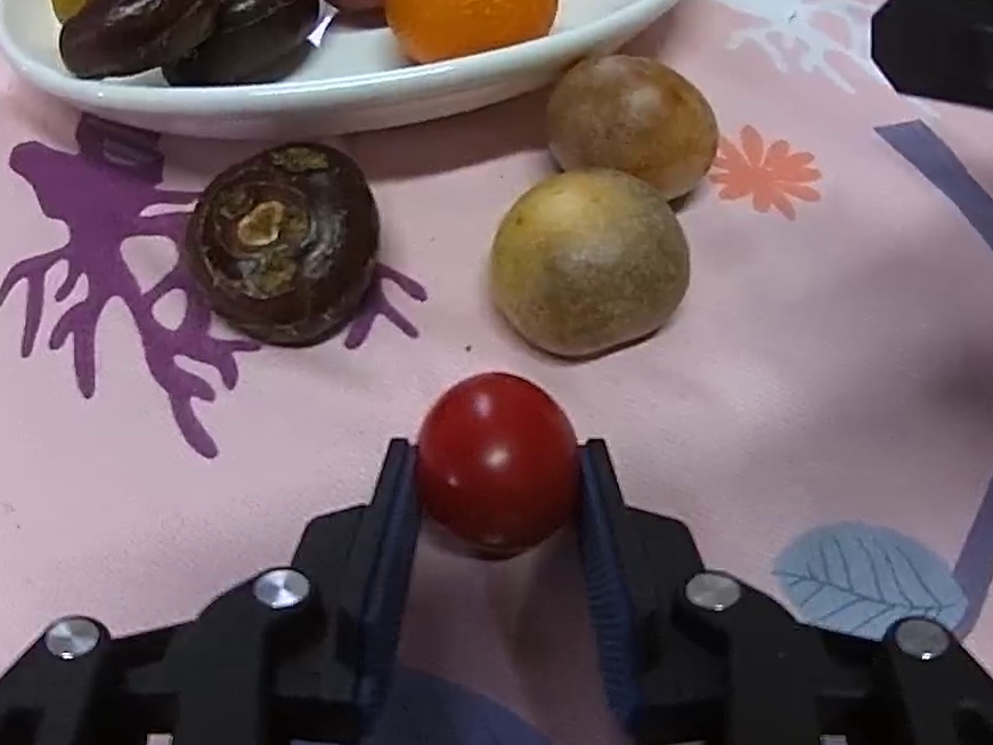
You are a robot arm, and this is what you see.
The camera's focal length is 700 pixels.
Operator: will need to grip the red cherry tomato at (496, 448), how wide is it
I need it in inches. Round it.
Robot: roughly 1 inch
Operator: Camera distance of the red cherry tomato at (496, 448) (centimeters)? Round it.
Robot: Looks like 11 centimeters.
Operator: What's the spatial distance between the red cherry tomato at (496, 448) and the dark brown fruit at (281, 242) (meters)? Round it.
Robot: The distance is about 0.06 meters.
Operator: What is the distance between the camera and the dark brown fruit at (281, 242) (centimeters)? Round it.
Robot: 13 centimeters from the camera.
